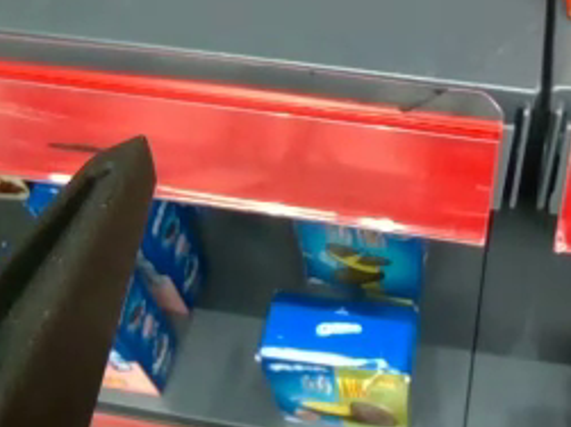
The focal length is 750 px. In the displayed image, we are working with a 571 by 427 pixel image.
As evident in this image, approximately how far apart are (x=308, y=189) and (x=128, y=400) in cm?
43.2

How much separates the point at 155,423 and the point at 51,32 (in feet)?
1.409

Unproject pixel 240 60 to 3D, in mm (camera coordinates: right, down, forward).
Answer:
(-13, -46, 227)

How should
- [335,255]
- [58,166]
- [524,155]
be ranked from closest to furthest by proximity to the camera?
[524,155] < [58,166] < [335,255]

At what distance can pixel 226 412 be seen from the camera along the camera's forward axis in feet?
1.978

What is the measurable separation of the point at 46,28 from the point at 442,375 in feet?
1.518

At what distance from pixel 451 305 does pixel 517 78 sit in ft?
1.486

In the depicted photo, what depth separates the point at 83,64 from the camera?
0.241 metres

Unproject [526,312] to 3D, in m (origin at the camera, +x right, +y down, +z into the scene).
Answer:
(0.209, 0.086, 0.626)

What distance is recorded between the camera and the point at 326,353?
0.491 meters

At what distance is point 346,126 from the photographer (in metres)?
0.216

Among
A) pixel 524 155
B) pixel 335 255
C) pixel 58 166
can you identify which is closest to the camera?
pixel 524 155

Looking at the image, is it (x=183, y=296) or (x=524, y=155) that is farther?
(x=183, y=296)

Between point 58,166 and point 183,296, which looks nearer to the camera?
point 58,166

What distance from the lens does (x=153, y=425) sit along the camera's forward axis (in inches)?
24.02

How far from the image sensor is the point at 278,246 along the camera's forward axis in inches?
26.36

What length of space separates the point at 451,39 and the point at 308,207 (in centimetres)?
7.0

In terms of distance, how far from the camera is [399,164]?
0.221 m

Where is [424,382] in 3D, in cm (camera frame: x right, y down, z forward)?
(11.5, 14.0, 61.1)

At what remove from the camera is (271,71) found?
0.224 meters

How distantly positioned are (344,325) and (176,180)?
10.72 inches

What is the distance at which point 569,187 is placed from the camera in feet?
0.694
